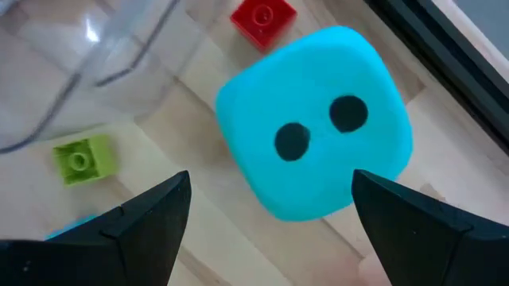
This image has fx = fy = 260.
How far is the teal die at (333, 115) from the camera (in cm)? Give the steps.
True size ≈ 7.9 cm
Endpoints: (239, 167), (394, 83)
Size in pixels = √((394 − 239)² + (167 − 83)²) = 176 px
Depth = focal length × true size / size in pixels = 260 × 7.9 / 176 = 11.7 cm
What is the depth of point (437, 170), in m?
0.19
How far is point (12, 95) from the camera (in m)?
0.21
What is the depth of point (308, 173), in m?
0.12
